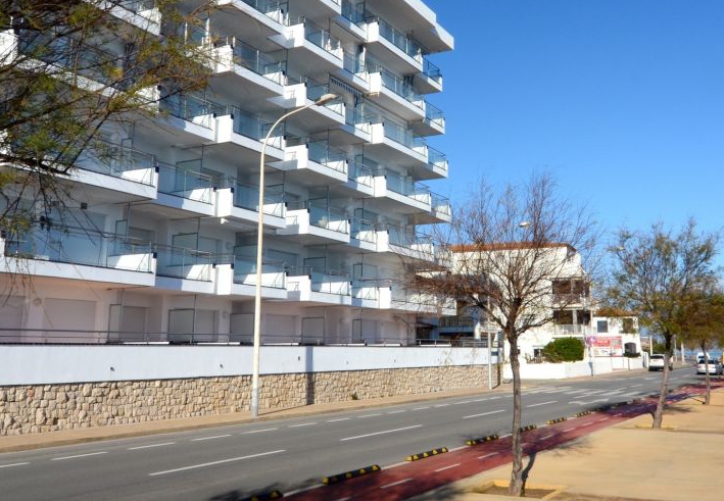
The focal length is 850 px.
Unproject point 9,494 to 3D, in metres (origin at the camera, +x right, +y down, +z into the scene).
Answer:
(-5.33, 3.69, 13.82)

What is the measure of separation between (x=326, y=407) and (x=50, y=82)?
2919 centimetres

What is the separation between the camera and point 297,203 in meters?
41.6

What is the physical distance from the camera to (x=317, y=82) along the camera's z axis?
42845 millimetres

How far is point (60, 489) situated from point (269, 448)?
19.5 feet

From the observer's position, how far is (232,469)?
1610cm

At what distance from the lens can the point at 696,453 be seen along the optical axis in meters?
16.4

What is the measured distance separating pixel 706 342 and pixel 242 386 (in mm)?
21992

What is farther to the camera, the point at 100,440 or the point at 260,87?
the point at 260,87

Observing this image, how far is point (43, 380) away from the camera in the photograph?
23932 millimetres

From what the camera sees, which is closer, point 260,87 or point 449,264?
point 449,264

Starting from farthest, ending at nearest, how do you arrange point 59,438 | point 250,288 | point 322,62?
point 322,62 > point 250,288 > point 59,438

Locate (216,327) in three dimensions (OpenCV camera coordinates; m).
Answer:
(-5.94, 3.12, 36.33)

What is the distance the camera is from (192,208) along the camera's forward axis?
32707 millimetres

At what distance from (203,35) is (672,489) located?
10.2 metres

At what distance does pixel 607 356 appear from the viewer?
75740 mm

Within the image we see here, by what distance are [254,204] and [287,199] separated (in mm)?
4722

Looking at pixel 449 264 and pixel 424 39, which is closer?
pixel 449 264

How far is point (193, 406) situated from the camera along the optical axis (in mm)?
29154

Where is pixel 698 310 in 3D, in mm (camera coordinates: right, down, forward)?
(9814, 1761, 24208)

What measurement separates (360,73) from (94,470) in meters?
31.6

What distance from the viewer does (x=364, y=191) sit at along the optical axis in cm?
4378

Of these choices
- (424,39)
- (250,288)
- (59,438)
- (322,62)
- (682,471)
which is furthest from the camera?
(424,39)
